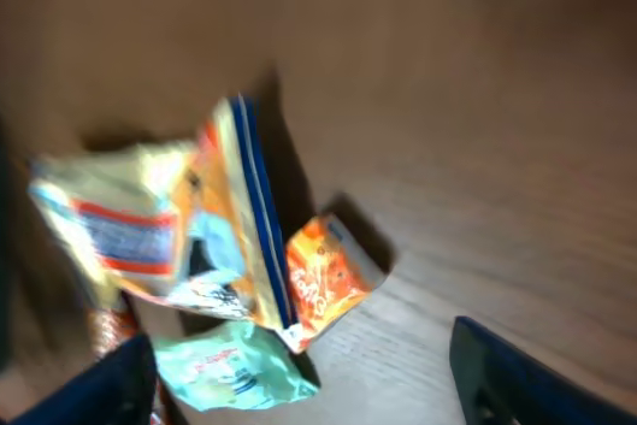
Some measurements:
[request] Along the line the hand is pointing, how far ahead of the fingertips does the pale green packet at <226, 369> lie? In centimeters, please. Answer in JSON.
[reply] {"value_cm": 12.1}
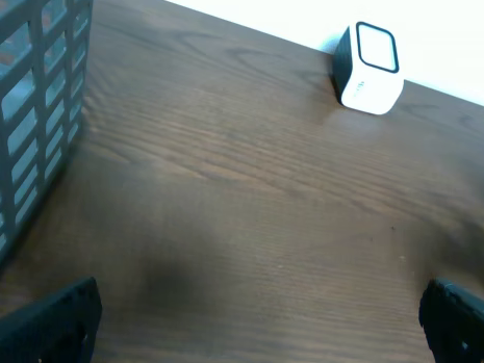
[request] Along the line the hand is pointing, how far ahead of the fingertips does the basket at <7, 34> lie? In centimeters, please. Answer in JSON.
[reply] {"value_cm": 5.9}
